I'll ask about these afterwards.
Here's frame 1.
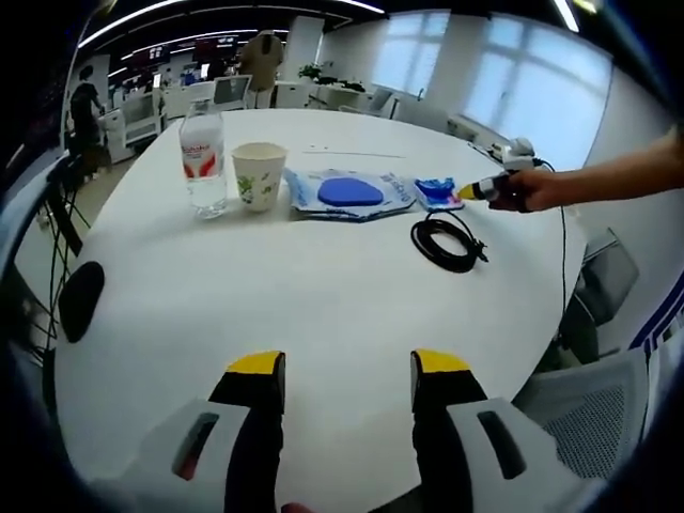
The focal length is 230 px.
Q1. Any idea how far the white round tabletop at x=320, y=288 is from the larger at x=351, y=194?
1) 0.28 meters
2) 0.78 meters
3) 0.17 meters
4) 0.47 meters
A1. 3

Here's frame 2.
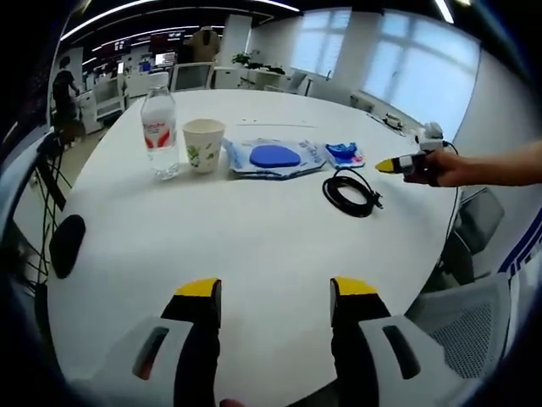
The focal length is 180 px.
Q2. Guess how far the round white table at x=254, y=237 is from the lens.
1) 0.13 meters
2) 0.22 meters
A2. 2

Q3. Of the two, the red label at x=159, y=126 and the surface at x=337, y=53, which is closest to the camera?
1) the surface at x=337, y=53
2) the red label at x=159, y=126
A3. 2

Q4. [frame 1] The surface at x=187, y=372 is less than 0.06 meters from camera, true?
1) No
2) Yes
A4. 1

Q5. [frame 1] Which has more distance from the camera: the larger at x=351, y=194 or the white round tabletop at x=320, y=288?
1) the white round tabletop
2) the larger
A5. 2

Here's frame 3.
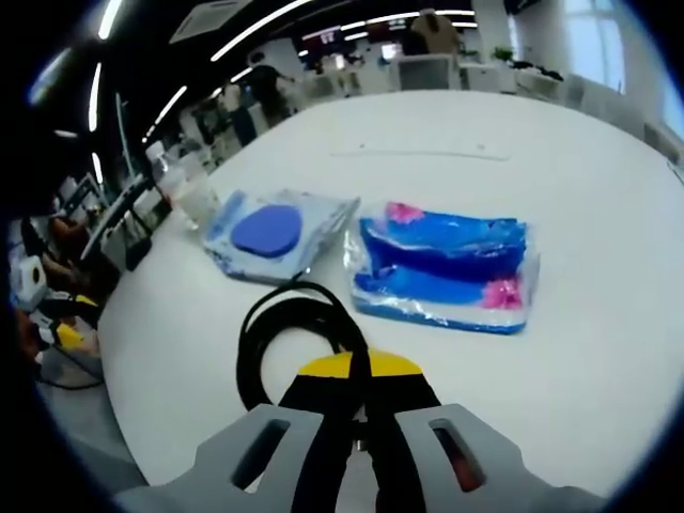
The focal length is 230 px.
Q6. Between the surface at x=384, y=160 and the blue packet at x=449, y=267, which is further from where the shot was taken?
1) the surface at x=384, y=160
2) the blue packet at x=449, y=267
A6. 1

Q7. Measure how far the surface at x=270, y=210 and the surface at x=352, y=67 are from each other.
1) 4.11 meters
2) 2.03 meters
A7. 1

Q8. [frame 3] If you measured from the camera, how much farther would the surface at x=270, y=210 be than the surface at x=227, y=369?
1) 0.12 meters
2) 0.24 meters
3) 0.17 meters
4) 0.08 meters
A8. 1

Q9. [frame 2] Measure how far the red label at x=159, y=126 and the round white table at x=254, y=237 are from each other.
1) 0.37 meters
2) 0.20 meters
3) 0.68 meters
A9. 2

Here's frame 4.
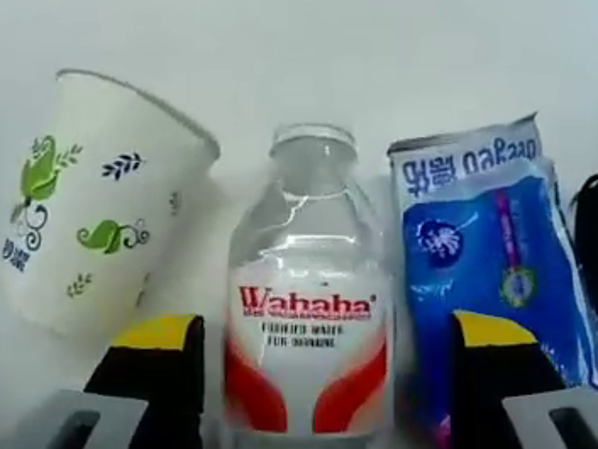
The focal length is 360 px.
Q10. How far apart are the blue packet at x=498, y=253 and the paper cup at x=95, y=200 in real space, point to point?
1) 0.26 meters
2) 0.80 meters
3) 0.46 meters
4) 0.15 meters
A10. 4

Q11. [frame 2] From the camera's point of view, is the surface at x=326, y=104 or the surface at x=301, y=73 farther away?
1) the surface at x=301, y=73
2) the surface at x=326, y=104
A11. 1

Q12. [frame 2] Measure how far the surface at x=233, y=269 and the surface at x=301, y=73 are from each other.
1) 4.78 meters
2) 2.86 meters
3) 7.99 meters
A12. 2

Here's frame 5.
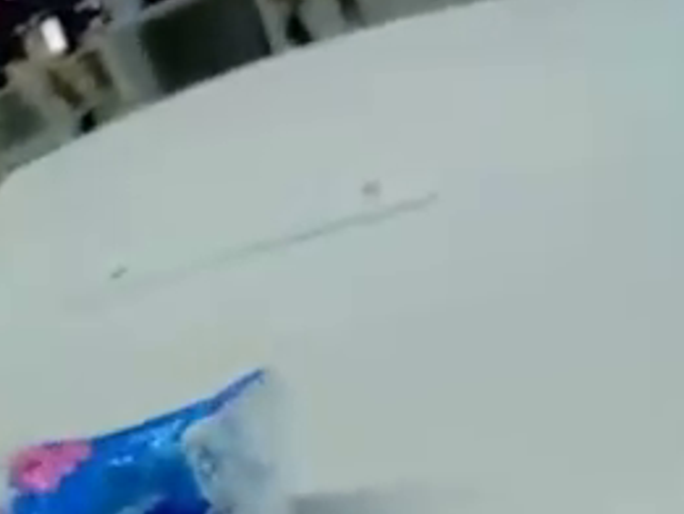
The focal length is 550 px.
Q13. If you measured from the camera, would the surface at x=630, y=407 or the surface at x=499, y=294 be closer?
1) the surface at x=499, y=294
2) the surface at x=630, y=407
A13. 2

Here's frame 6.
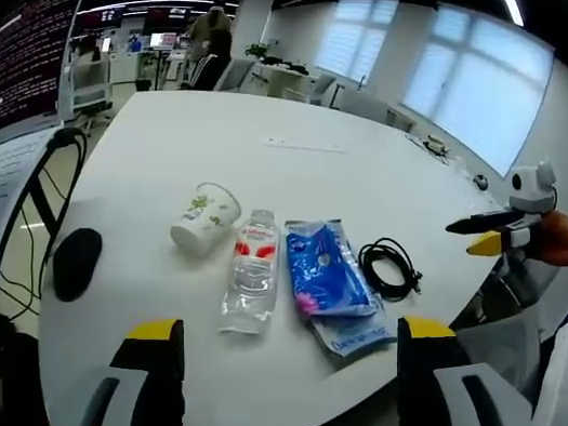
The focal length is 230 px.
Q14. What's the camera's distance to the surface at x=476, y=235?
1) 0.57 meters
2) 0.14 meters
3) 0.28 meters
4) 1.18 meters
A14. 1

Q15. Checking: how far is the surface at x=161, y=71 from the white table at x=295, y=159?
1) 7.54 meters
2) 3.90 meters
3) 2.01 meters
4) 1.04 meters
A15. 2

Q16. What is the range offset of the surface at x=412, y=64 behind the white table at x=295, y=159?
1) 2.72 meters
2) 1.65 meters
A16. 2

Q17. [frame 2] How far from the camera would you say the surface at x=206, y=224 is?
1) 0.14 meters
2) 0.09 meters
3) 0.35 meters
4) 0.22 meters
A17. 4

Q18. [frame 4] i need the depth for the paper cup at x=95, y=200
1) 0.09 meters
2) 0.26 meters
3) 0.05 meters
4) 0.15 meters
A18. 1

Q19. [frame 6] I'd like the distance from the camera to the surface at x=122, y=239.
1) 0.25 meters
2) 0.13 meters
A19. 1

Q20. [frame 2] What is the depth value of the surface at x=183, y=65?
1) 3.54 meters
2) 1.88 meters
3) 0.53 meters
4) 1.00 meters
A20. 4

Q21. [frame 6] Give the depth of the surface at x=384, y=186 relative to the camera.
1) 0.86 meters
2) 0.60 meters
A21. 2

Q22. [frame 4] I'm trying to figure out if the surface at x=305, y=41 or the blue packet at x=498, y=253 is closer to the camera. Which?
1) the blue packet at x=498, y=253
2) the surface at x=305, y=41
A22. 1

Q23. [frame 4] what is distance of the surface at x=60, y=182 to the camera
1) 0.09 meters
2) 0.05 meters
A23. 1

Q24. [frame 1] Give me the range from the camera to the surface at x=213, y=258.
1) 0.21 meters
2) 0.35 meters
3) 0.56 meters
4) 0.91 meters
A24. 1

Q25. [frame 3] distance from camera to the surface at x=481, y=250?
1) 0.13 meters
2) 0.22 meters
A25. 1

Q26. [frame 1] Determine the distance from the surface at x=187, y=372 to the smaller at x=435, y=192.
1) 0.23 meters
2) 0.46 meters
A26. 2

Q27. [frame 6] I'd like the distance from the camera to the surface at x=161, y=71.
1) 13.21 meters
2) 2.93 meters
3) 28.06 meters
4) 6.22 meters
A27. 2

